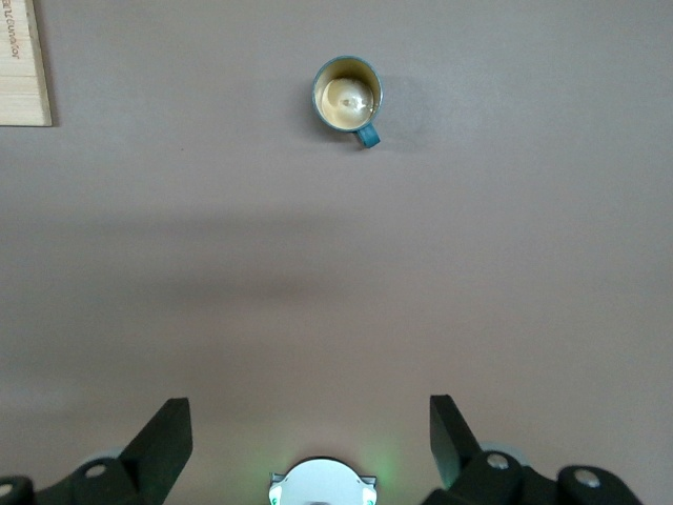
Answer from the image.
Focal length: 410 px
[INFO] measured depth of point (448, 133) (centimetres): 56.3
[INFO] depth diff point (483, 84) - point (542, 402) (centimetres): -11.8
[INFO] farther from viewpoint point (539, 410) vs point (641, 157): point (539, 410)
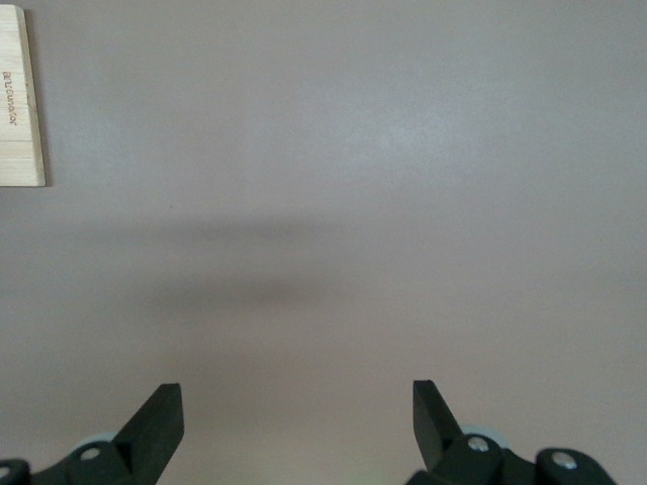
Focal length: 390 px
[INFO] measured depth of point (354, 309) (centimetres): 59.7
